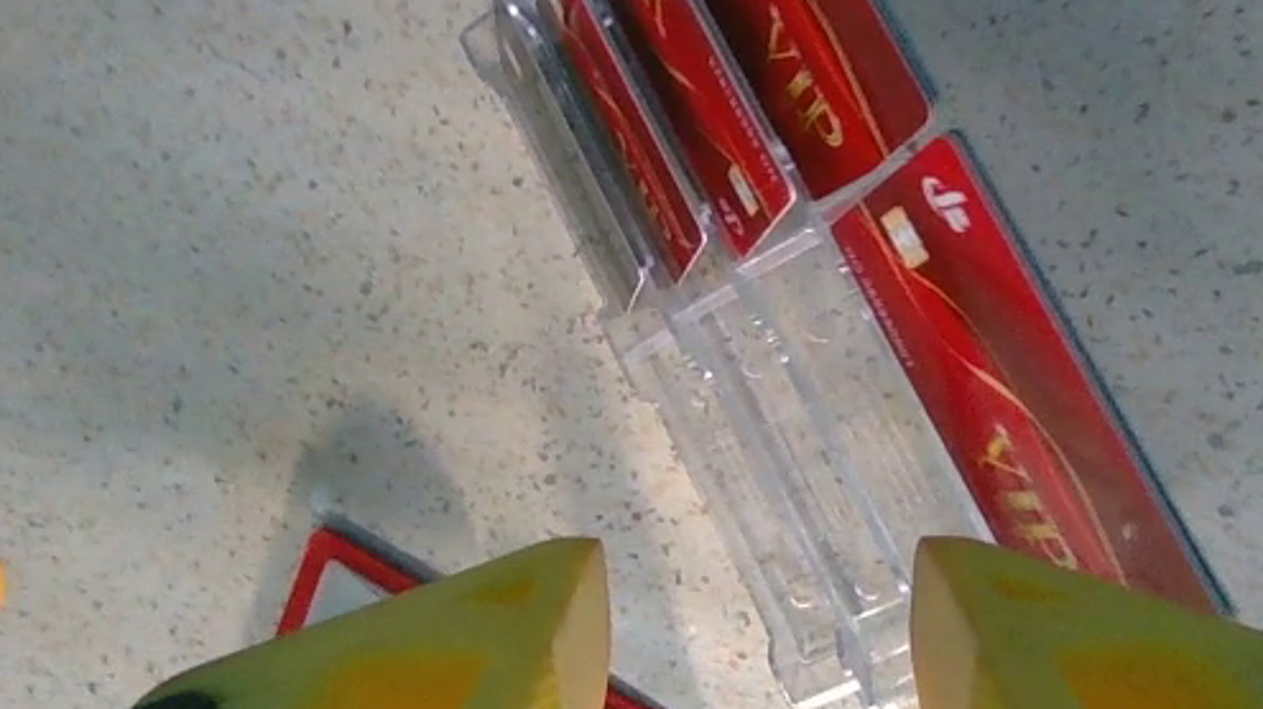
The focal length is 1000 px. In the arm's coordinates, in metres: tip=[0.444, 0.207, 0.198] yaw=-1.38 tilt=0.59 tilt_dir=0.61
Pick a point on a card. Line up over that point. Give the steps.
Card: at (799, 14)
Spot straight below the gripper: (930, 391)
Offset right in the picture: about -0.013 m
Offset up in the picture: about 0.078 m
Picture right, in the arm's axes = (cos(yaw), sin(yaw)) = (cos(-1.38), sin(-1.38)) = (0.190, -0.982)
Picture up, in the arm's axes = (-sin(yaw), cos(yaw)) = (0.982, 0.190)
Move = offset right * picture right + offset up * picture up = -0.013 * (0.190, -0.982) + 0.078 * (0.982, 0.190) = (0.074, 0.028) m
Goal = tip + move = (0.444, 0.207) + (0.074, 0.028) = (0.518, 0.235) m
Length of the move = sqrt(0.074^2 + 0.028^2) = 0.079 m
Lined up to begin with (within 0.02 m)? 0.079 >= 0.02, so no
